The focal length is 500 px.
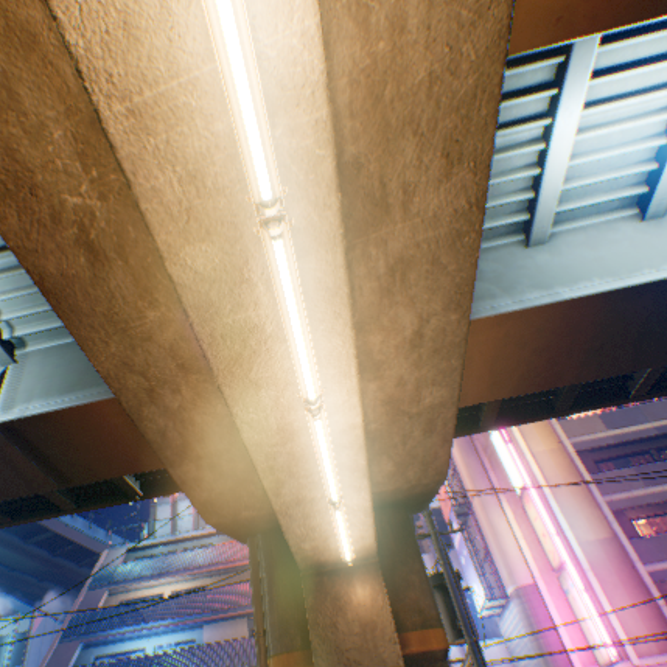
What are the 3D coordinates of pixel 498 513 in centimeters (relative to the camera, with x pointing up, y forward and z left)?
(-841, 2326, -748)

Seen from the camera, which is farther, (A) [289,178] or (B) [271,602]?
(B) [271,602]

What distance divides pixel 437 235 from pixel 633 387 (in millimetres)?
9610

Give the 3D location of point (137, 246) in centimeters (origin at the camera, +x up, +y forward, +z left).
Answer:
(80, 458, 185)

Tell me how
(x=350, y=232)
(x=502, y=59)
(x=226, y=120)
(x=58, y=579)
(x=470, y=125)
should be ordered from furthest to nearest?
(x=58, y=579) > (x=350, y=232) > (x=470, y=125) > (x=502, y=59) > (x=226, y=120)

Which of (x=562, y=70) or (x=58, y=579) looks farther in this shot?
(x=58, y=579)

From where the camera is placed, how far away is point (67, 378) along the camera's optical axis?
7435 millimetres

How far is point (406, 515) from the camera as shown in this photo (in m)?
10.4

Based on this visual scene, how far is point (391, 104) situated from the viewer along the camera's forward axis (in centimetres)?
425

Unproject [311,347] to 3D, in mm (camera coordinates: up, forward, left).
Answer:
(-158, 5034, 242)

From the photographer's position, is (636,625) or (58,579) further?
(58,579)

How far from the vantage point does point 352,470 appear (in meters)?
6.89

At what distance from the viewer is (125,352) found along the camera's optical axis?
5416 mm

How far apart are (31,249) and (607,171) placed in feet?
25.8

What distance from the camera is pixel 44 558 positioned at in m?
42.3

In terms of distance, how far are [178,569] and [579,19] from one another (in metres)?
28.2

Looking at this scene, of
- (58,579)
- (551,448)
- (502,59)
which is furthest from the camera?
(58,579)

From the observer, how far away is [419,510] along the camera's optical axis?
1150cm

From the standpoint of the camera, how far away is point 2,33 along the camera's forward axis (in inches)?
131

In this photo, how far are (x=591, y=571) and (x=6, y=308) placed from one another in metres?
23.4

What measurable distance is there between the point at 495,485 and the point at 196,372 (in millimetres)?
21389

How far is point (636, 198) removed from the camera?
8623 millimetres

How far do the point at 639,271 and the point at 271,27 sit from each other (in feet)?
21.6
